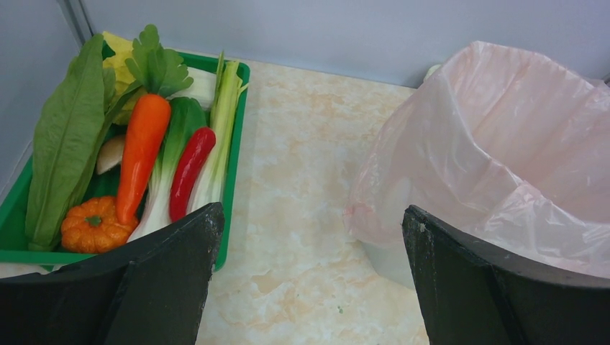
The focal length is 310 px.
To center the gripper on the small orange pumpkin, go left or right?
Answer:
Looks like left.
Going 20 centimeters along the direction the fingers point: short of the small orange pumpkin still? Reply YES or NO.
Answer:
NO
The gripper tips — how far from the red chilli?
Answer:
28.9 centimeters.
Figure out whether the green plastic tray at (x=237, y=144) lies left or right of the hand.
Answer:
Should be left.
Tool tip moves 29 centimeters along its heading. Still short of the orange carrot afterwards? Reply YES or NO.
Answer:
NO
how far do I still have to push forward to be even with the green plastic tray
Answer:
Approximately 24.8 centimeters.
From the wrist camera view, is the orange carrot on the gripper's left side? Reply YES or NO.
Answer:
YES
